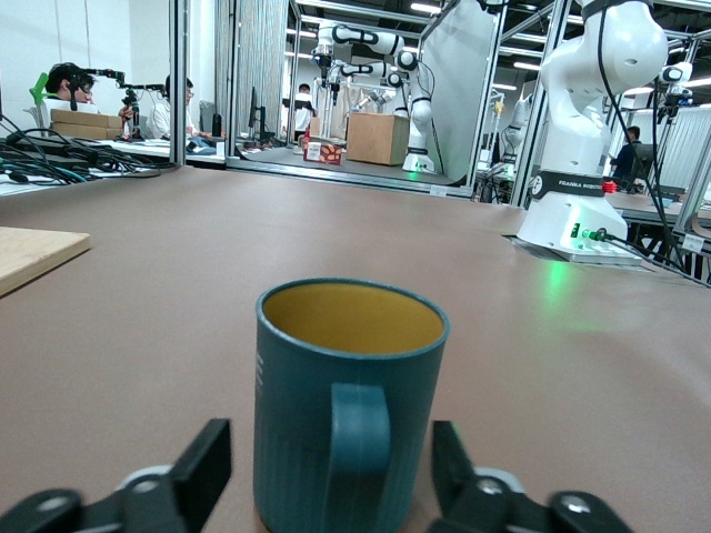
Distance from the end of the fingers to the cup located at x=347, y=405, please. Report lengths in centimetres. Format: JSON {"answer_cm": 3.4}
